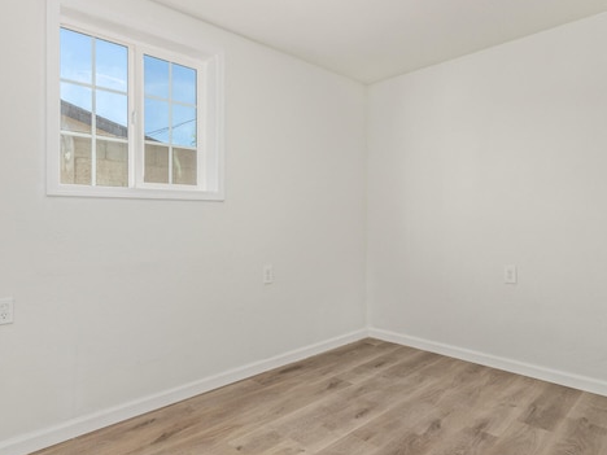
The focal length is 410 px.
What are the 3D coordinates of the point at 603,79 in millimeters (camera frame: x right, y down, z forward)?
(1813, -892, 2467)

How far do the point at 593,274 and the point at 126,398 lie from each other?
2.83m

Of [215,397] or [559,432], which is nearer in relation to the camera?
[559,432]

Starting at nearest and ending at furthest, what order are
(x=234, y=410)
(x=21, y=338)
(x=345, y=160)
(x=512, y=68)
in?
(x=21, y=338), (x=234, y=410), (x=512, y=68), (x=345, y=160)

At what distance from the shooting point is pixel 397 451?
1893 millimetres

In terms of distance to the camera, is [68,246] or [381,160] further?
[381,160]

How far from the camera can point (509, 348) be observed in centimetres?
288

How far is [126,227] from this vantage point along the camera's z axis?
88.1 inches

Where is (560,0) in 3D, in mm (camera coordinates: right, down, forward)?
(1450, -1278, 2304)

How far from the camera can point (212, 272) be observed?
8.57 ft

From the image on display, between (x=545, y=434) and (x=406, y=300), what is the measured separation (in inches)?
60.9

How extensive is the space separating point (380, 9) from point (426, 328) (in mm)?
2374

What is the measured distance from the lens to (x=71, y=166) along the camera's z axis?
2.15m

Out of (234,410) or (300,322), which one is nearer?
(234,410)

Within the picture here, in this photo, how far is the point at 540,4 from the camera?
235 centimetres

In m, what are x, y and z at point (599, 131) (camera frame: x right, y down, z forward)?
(1.80, -0.58, 2.48)

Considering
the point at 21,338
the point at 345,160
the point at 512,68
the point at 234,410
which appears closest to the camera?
the point at 21,338

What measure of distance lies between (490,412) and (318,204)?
6.07 feet

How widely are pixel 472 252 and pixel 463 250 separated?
70 millimetres

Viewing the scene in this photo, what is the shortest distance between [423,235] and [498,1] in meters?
1.70

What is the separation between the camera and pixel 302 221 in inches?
126

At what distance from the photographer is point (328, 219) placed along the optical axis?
3409mm

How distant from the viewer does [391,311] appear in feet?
11.8
